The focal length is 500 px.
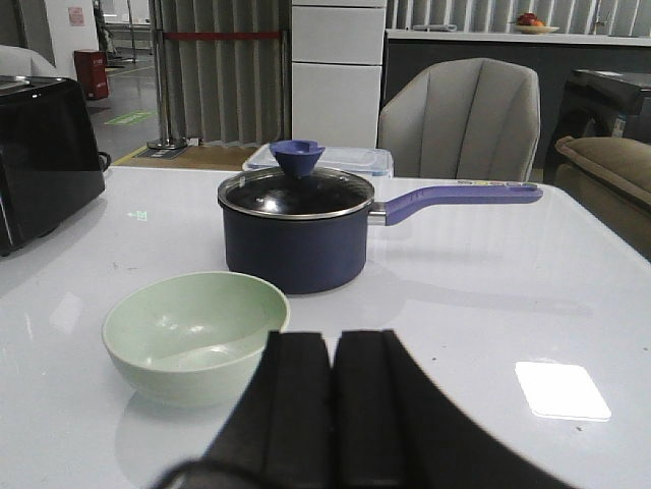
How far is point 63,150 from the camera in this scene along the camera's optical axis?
0.655 m

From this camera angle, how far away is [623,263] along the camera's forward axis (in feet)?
2.025

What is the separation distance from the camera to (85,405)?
1.223 ft

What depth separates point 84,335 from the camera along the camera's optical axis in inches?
17.88

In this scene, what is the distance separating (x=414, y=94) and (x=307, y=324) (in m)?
1.251

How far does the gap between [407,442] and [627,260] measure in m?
0.658

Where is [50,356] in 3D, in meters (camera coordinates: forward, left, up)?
(0.426, 0.229, -0.104)

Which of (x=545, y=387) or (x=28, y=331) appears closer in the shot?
(x=545, y=387)

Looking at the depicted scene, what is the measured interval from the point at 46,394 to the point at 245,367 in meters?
0.162

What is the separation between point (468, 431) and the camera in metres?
0.079

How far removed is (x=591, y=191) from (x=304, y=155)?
133.2 cm

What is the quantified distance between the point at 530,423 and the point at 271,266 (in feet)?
0.884

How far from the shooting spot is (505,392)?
397 mm

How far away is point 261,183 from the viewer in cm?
55.6

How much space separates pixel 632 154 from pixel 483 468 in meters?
1.620

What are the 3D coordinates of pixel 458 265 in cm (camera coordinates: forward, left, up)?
(59.9, -16.2, -3.9)

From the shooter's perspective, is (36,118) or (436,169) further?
(436,169)

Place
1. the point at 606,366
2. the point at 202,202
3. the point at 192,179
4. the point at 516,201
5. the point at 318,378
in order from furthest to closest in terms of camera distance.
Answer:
the point at 192,179, the point at 202,202, the point at 516,201, the point at 606,366, the point at 318,378

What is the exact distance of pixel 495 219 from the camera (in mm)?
744

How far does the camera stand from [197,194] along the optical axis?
80.7 centimetres

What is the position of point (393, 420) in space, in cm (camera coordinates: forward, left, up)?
(8.7, -1.2, -3.2)

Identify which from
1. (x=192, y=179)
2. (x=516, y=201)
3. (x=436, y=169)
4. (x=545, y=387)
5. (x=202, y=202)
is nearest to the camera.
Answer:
(x=545, y=387)

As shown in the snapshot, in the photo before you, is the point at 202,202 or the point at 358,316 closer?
the point at 358,316
